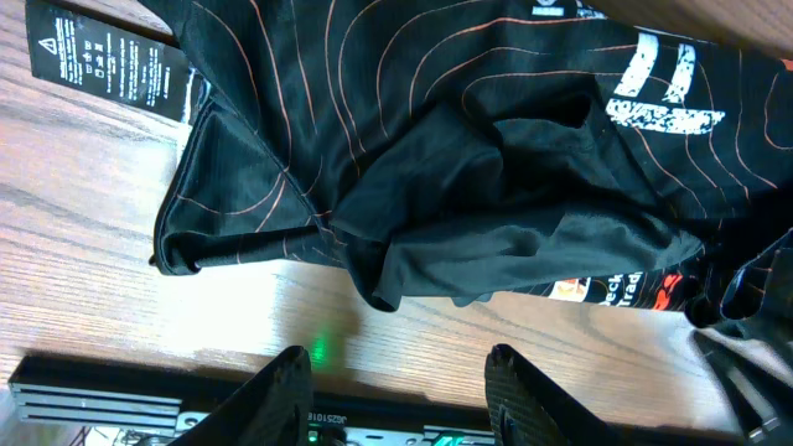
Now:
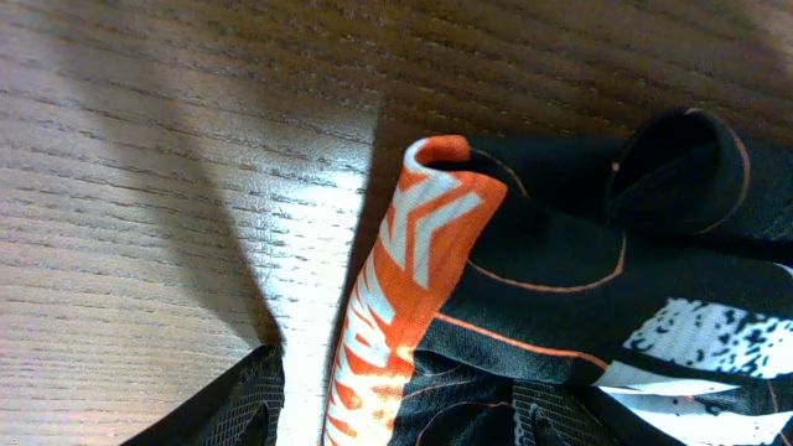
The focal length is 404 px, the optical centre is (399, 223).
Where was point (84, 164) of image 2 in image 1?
out of view
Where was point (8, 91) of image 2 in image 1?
out of view
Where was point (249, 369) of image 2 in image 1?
on the gripper
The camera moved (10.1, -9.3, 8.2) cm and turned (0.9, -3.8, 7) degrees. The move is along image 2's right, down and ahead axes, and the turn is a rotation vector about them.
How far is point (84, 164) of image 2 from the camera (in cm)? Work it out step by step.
Same point in image 1: out of view, so can't triangulate
Depth by eye ≈ 6.1 cm
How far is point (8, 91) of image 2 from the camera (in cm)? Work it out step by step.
Same point in image 1: out of view, so can't triangulate
Depth by eye ≈ 5.3 cm
